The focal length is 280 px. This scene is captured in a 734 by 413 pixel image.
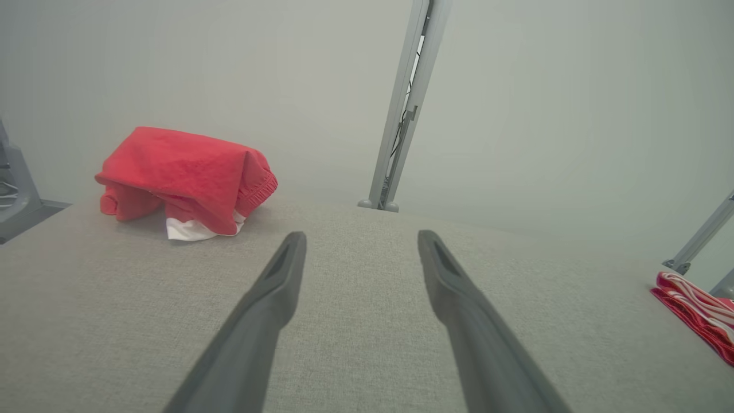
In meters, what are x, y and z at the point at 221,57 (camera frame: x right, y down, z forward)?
(-0.313, -0.308, 0.606)

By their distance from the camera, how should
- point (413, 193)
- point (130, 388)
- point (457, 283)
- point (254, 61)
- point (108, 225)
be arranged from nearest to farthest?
point (457, 283) → point (130, 388) → point (108, 225) → point (254, 61) → point (413, 193)

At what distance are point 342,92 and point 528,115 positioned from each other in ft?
1.457

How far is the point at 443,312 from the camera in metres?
0.079

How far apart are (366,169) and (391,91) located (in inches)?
7.91

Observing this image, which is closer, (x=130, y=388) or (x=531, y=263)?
(x=130, y=388)

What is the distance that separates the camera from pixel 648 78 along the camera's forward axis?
61.8 cm

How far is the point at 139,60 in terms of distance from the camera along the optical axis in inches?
23.83

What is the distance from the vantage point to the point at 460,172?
749mm

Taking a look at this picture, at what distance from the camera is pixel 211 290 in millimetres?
263

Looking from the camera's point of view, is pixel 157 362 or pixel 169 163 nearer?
pixel 157 362

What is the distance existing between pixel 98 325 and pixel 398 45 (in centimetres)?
63.9

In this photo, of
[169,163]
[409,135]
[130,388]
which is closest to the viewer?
[130,388]

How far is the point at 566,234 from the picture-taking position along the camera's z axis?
2.728 feet

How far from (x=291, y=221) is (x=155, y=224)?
161 millimetres

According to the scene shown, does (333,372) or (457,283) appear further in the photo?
(333,372)

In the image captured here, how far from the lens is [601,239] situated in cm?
83.6

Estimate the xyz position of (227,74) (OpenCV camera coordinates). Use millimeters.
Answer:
(-305, -278, 624)

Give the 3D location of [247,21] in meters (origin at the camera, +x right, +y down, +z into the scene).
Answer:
(-0.243, -0.366, 0.573)

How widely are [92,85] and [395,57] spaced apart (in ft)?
2.295

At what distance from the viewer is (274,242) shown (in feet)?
1.120

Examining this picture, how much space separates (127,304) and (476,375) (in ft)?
0.956

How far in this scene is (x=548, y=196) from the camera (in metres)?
0.774
